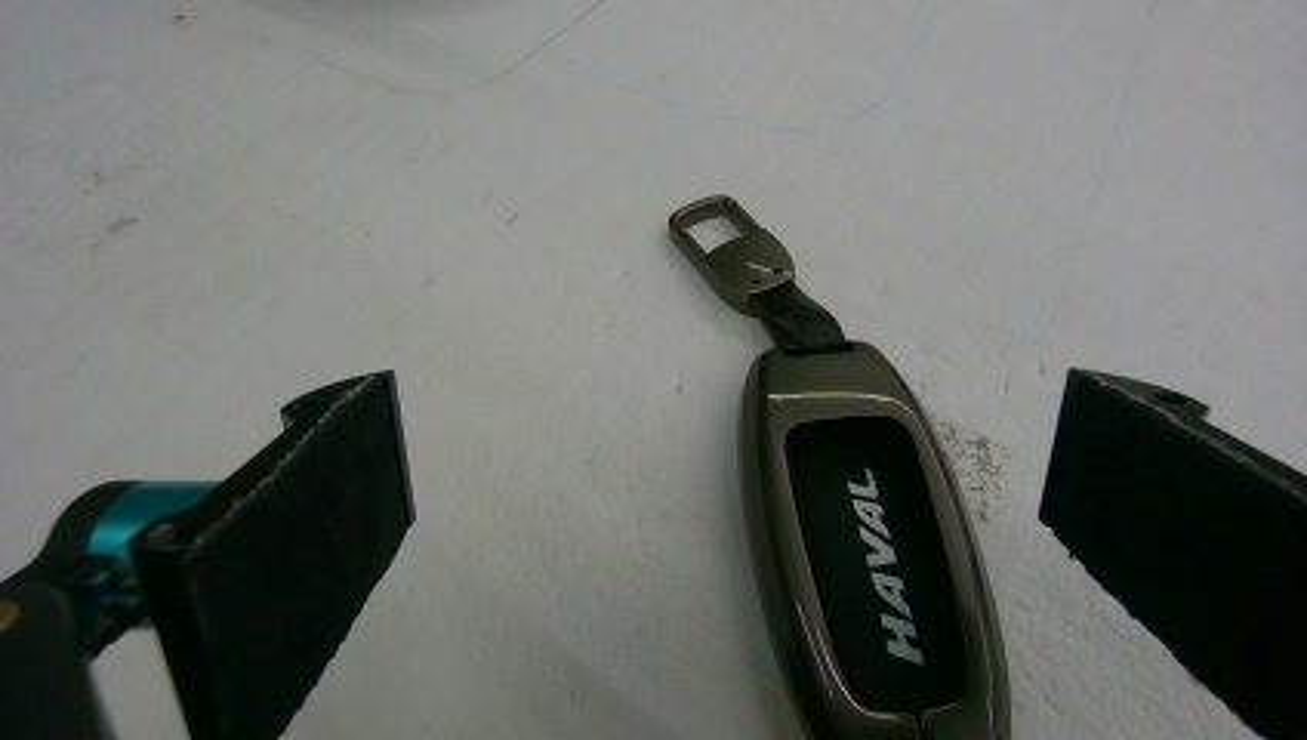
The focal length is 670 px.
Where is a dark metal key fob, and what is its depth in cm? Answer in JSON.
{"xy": [883, 621], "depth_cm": 11.6}
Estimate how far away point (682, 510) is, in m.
0.144
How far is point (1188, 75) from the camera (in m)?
0.228
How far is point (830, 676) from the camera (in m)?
0.108
